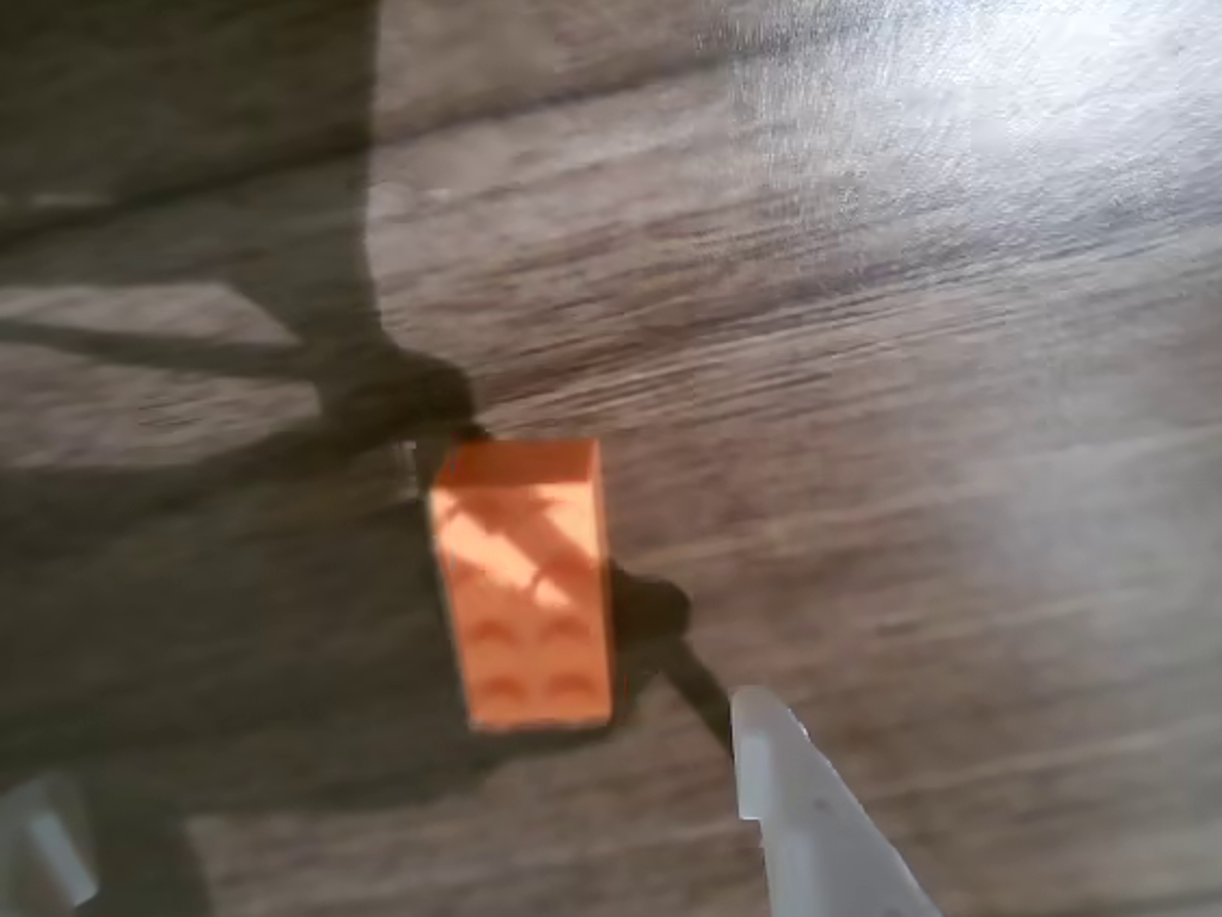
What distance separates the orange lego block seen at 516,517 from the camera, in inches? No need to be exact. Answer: 3 in
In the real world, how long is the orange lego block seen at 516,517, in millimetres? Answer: 32 mm
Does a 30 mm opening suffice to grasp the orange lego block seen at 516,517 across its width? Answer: Yes
